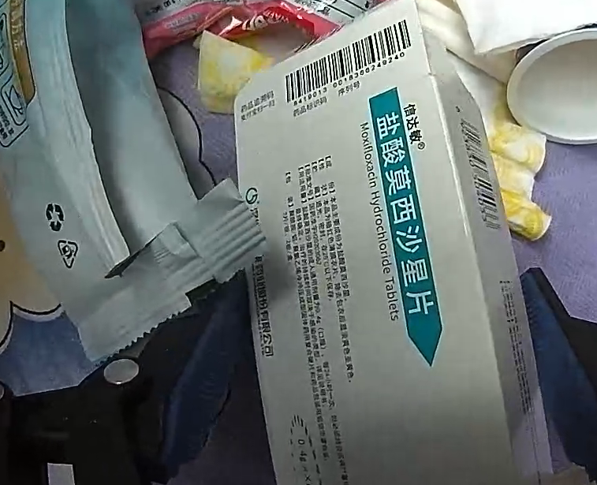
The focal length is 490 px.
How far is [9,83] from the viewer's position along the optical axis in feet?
0.349

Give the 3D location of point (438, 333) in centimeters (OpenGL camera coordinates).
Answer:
(2.5, -1.7, -8.5)

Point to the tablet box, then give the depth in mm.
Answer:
[387, 276], 92 mm

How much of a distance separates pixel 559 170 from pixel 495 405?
0.119 metres

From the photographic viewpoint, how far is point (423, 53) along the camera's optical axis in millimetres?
92

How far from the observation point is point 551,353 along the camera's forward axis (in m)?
0.086

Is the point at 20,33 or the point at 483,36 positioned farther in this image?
the point at 483,36

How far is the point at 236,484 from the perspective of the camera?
0.402ft

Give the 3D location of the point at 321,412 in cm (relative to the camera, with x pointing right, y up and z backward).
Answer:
(0.4, -3.6, -9.8)

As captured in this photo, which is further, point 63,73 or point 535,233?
point 535,233

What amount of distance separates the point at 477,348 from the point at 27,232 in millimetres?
105

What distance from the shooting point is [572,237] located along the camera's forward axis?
0.155 metres

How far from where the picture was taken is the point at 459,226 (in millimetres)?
84

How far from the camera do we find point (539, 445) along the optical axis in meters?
0.084

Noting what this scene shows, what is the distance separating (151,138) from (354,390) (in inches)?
2.96

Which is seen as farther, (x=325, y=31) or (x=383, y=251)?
(x=325, y=31)

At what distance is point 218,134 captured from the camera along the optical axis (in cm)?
14.4

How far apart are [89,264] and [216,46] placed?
0.075 meters
